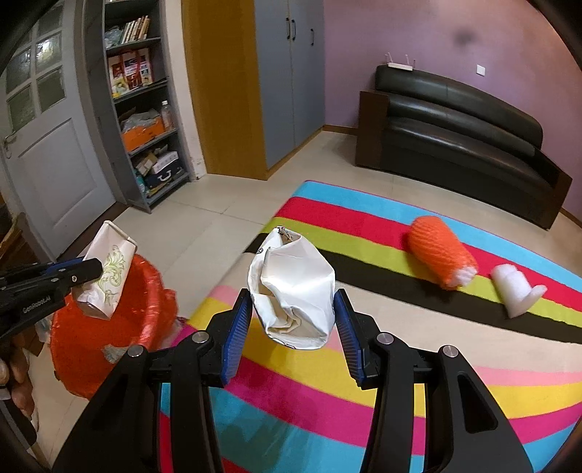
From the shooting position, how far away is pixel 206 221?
108.1cm

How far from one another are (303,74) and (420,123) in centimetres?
91.2

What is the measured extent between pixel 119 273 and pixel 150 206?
1.35 m

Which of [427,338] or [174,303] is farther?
[174,303]

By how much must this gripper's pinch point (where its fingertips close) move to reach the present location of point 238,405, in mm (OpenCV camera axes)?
(-53, 122, 38)

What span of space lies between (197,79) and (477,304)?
1563mm

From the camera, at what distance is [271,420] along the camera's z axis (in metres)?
0.16

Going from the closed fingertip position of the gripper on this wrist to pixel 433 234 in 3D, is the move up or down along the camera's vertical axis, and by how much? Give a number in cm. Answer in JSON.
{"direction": "up", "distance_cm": 4.5}

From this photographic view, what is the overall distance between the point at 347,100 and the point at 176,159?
5.332 feet

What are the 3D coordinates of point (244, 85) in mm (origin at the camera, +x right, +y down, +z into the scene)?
(-257, -821, 964)

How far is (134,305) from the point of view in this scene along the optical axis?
0.38 meters

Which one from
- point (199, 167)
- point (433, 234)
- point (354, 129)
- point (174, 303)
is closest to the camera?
point (433, 234)

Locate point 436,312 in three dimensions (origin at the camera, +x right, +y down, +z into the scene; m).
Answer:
(0.178, 0.090, 0.227)

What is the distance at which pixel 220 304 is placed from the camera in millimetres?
253

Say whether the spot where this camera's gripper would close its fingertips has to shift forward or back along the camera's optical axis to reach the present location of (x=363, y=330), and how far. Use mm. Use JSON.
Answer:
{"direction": "back", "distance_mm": 46}

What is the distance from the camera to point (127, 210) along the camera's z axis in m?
1.24

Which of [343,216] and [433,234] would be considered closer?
[433,234]

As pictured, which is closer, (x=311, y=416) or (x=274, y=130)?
(x=311, y=416)

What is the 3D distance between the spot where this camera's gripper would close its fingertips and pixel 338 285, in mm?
150

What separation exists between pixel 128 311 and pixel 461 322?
1.964ft

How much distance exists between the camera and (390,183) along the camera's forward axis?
130.7 centimetres

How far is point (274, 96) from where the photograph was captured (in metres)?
1.11

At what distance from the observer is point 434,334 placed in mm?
207

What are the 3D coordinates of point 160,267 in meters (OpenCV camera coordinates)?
(-0.582, 0.121, 0.867)

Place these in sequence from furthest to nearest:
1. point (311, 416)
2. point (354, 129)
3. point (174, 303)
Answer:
point (354, 129) > point (174, 303) > point (311, 416)

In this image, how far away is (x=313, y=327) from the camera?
0.346 ft

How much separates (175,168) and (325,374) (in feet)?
4.97
